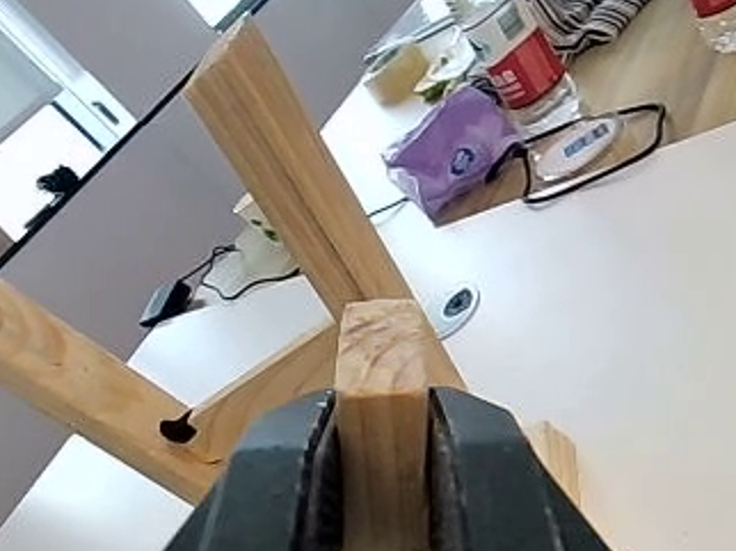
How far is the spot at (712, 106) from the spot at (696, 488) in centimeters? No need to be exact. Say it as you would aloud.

Thirty-five centimetres.

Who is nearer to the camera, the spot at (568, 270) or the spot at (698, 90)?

The spot at (568, 270).

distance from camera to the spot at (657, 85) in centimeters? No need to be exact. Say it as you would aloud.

Sixty-one centimetres.

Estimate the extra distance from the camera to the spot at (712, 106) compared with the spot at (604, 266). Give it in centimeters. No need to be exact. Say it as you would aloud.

Nine centimetres.

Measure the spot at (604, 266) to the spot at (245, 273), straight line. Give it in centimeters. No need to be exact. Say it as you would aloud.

Sixty-seven centimetres.

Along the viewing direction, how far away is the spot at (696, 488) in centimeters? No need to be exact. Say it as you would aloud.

Twenty-nine centimetres.

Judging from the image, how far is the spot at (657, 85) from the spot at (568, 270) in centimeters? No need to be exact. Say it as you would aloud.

Twenty-three centimetres.

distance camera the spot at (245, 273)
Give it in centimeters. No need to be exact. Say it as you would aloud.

One hundred three centimetres.

